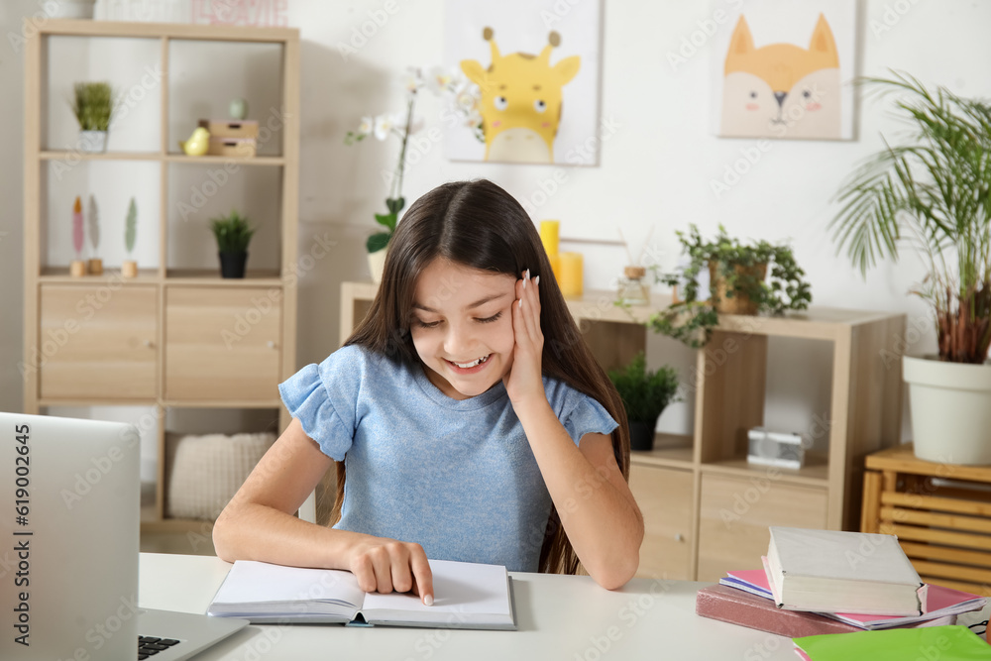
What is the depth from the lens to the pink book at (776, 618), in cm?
115.4
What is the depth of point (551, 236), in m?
2.96
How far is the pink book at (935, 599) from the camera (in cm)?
115.4
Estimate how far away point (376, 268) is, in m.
3.07
